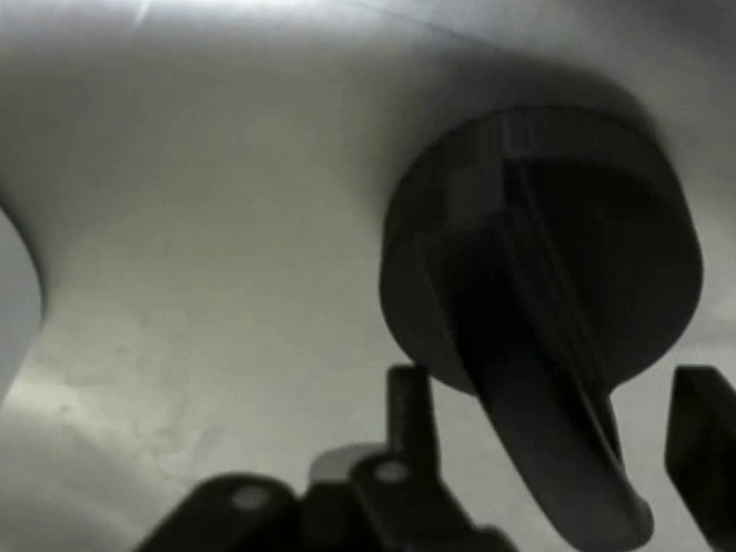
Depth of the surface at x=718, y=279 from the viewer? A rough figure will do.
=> About 23 centimetres
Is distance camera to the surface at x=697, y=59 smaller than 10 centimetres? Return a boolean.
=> False
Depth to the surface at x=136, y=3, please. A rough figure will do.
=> About 19 centimetres
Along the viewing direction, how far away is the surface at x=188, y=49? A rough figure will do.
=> About 20 centimetres
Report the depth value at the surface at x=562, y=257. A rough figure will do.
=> About 18 centimetres
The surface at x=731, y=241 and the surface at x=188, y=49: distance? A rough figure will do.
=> About 13 centimetres
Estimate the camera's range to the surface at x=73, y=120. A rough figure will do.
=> About 21 centimetres
